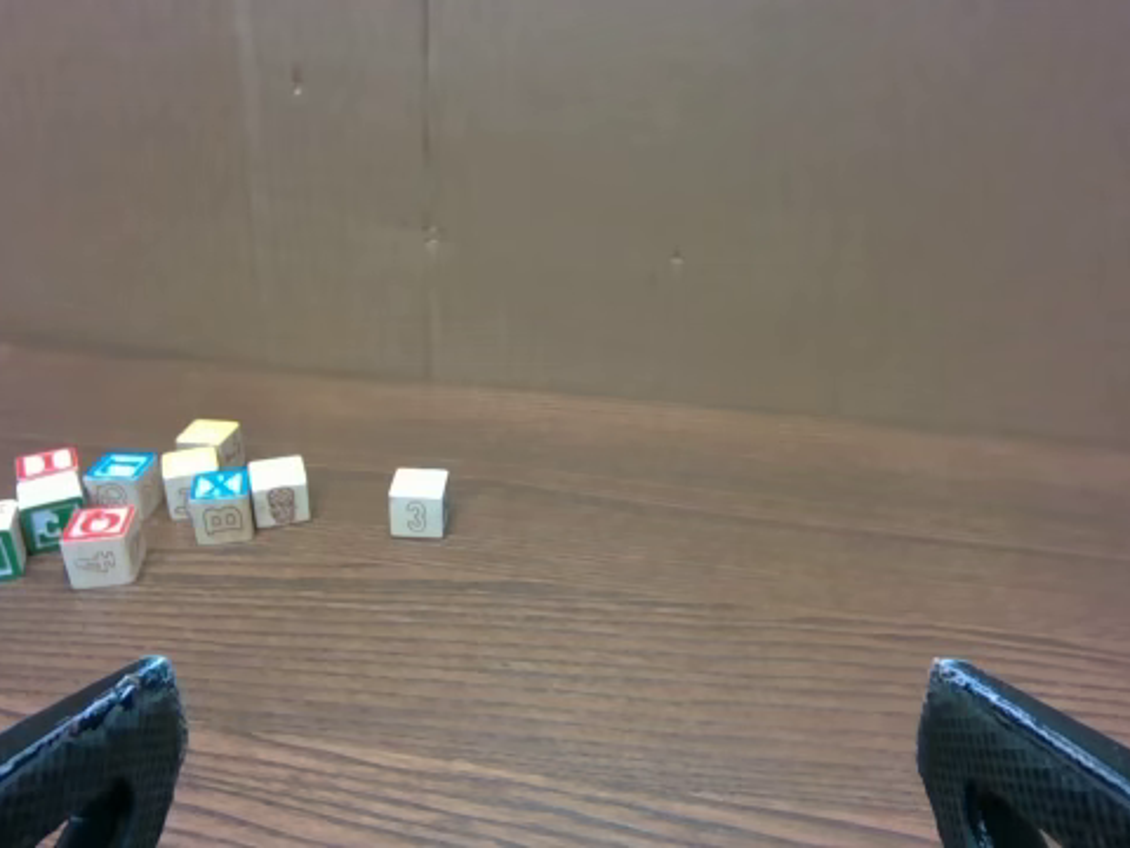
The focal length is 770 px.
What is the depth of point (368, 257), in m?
0.617
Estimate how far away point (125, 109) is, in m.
0.596
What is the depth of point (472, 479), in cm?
50.6
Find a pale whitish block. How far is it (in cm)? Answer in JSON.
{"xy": [420, 484], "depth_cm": 43.7}
